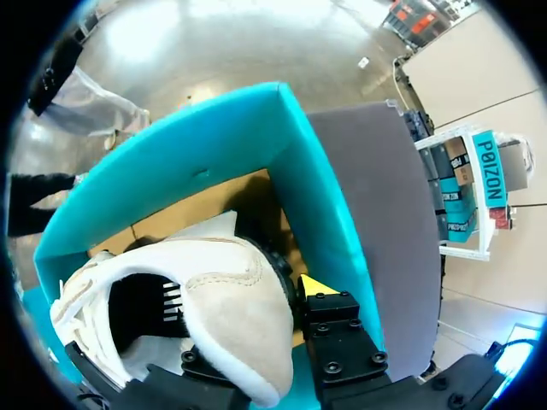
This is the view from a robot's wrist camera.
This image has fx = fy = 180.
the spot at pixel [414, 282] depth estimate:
291 millimetres
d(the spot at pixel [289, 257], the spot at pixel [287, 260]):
4 millimetres
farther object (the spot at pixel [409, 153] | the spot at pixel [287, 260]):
The spot at pixel [409, 153]
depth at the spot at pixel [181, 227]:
202 millimetres
